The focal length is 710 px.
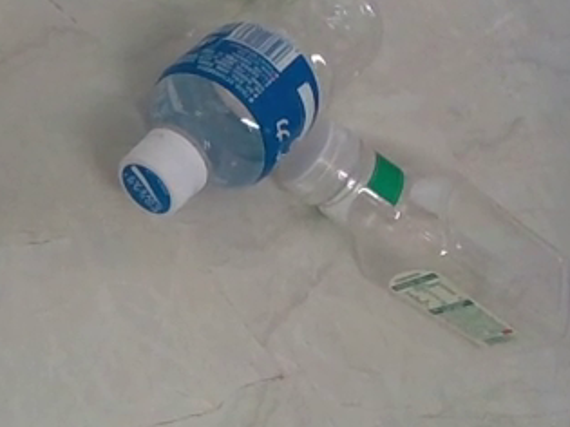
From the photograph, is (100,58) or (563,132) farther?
(563,132)

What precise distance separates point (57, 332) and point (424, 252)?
0.592 feet

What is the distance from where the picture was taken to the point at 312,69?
1.027 feet

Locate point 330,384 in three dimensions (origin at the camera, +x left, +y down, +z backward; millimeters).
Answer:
(-21, 80, -347)

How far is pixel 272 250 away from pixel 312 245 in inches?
1.04

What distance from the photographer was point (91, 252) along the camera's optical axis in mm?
290

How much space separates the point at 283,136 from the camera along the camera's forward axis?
29.8cm

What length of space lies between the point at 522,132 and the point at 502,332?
19.2cm

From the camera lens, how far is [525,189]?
50.1cm

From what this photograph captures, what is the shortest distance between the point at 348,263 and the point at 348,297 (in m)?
0.02

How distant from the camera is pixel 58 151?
0.966 feet

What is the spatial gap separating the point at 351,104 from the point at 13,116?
20.5 centimetres

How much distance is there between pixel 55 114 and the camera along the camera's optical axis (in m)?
0.30

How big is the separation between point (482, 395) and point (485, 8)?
295 millimetres

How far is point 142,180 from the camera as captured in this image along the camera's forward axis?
0.28m

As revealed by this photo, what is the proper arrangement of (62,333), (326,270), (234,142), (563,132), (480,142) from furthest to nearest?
(563,132) → (480,142) → (326,270) → (234,142) → (62,333)

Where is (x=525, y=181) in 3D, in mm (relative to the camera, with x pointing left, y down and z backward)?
(-163, -23, -504)

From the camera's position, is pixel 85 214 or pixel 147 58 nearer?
pixel 85 214

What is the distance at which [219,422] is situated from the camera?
0.999ft

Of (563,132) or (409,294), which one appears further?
(563,132)

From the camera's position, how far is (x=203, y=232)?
32.8 cm

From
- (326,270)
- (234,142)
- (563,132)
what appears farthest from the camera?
(563,132)

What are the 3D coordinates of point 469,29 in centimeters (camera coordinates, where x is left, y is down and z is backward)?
(-13.4, -13.5, -52.6)
